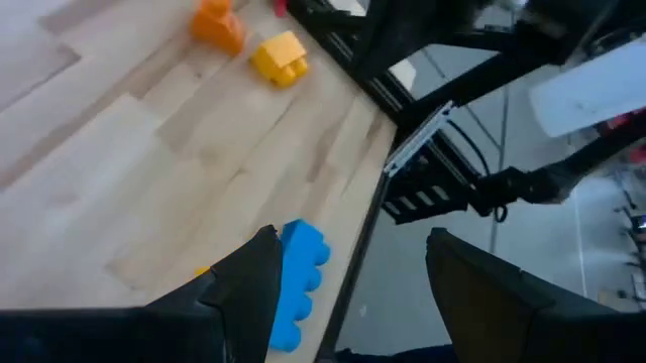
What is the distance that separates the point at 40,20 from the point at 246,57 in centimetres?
20.1

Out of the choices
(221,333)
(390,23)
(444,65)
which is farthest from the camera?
(444,65)

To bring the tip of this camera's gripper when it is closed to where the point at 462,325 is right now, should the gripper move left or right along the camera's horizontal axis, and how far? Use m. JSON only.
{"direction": "right", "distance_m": 0.024}

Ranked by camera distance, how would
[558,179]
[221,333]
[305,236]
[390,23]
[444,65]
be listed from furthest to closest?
[444,65] > [558,179] > [305,236] > [390,23] > [221,333]

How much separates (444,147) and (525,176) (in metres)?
0.152

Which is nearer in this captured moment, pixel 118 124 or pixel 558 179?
pixel 118 124

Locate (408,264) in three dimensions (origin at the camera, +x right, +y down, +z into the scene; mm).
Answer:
(444, 432, 1761)

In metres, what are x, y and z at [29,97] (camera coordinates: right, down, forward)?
(-0.243, -0.072, 0.266)

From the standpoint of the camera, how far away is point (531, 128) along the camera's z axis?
3551 millimetres

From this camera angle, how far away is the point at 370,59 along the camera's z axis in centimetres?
21.1

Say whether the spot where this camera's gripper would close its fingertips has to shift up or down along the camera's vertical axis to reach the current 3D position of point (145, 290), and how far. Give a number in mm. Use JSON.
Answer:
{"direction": "down", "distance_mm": 72}

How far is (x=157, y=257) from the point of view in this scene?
0.292 m

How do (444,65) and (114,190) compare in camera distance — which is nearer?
(114,190)

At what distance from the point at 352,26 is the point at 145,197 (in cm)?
36.9

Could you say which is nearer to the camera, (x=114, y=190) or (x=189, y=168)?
(x=114, y=190)

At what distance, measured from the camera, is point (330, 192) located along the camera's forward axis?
0.443 m

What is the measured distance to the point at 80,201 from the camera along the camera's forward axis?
26.7 centimetres

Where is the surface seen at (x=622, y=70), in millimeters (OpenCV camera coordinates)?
(2866, -1109, 3131)

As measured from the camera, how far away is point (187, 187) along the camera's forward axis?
32.5 cm

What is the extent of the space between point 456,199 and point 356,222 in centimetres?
29.5

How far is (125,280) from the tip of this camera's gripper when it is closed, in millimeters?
248

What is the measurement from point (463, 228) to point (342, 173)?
1.955 meters

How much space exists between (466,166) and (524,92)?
3.831 metres

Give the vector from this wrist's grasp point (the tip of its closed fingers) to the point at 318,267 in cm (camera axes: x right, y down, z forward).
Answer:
(-1.9, 8.2, 28.7)

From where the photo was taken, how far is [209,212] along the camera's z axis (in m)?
0.332

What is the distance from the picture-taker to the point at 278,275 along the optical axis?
10.0cm

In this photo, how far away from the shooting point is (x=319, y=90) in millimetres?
487
